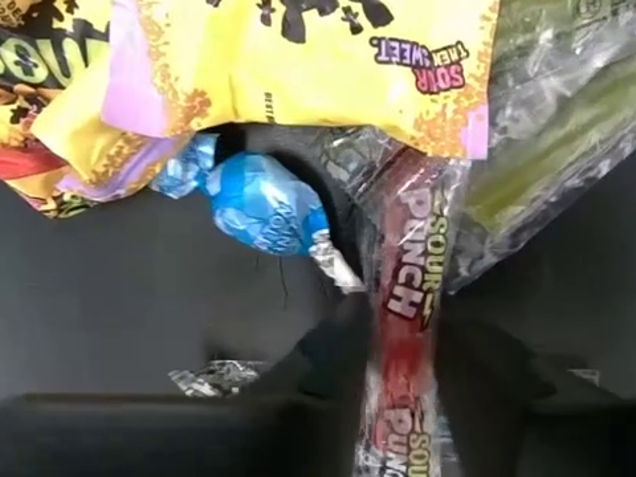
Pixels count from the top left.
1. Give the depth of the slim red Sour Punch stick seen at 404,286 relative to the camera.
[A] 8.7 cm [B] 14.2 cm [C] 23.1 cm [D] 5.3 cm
[A]
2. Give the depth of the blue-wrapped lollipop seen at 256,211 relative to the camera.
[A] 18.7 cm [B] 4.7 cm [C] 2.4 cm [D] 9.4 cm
[D]
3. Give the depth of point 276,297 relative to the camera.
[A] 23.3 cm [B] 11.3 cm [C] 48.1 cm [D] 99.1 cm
[B]
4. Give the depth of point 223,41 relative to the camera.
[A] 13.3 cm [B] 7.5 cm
[B]
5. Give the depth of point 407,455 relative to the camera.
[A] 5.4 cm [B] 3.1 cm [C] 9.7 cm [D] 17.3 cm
[C]
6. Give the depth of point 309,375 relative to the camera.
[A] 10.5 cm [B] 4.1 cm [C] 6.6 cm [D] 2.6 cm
[C]
